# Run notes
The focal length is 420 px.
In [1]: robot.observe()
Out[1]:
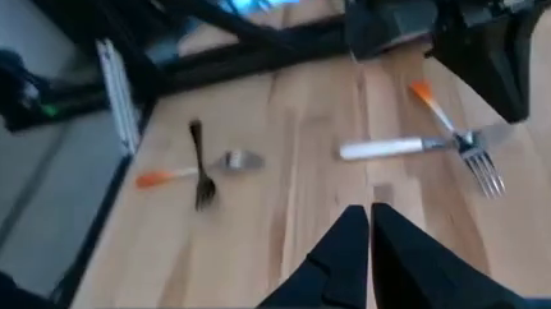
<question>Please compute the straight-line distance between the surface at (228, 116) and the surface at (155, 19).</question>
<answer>Around 180 mm.</answer>
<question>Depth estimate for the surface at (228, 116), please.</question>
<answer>556 mm or so.</answer>
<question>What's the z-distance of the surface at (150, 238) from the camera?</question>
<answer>I'd say 466 mm.</answer>
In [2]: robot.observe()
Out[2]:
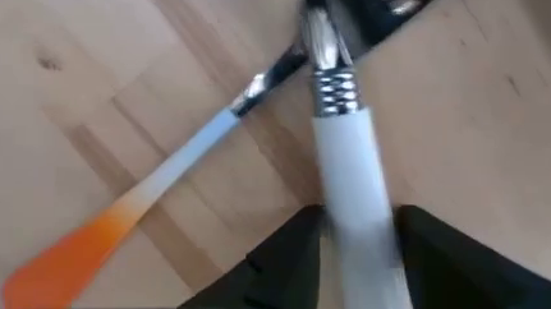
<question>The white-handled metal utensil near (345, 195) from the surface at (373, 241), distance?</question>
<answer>13 mm or so.</answer>
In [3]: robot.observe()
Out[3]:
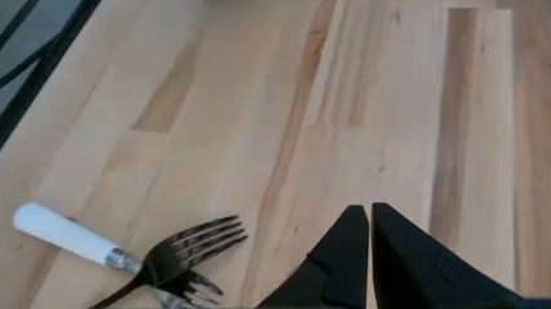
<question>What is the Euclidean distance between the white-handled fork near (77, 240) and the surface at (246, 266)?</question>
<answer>111 mm</answer>
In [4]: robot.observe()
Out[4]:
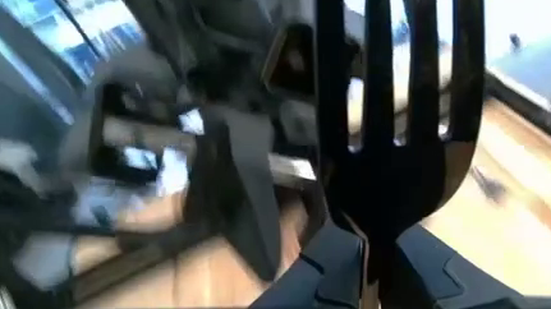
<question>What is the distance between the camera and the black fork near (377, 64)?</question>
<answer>Roughly 71 mm.</answer>
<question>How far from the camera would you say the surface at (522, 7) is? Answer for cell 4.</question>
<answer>It's 2380 mm away.</answer>
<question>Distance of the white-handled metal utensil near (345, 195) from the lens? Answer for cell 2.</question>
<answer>99 mm.</answer>
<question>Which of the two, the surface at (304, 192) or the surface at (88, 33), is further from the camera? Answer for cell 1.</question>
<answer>The surface at (88, 33) is further away.</answer>
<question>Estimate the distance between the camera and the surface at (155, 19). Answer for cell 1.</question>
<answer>601 mm or so.</answer>
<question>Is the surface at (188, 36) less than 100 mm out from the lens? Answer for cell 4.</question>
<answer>no</answer>
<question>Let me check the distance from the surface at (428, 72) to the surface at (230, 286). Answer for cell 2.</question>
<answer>It comes to 67 mm.</answer>
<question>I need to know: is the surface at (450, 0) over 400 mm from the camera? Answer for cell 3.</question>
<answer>no</answer>
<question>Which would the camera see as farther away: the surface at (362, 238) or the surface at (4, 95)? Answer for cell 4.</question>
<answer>The surface at (4, 95), by depth.</answer>
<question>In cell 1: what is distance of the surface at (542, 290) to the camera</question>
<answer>Somewhere near 278 mm.</answer>
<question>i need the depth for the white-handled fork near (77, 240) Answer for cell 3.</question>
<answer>It's about 271 mm away.</answer>
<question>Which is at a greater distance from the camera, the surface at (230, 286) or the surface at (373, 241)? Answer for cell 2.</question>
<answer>The surface at (373, 241) is the farther one.</answer>
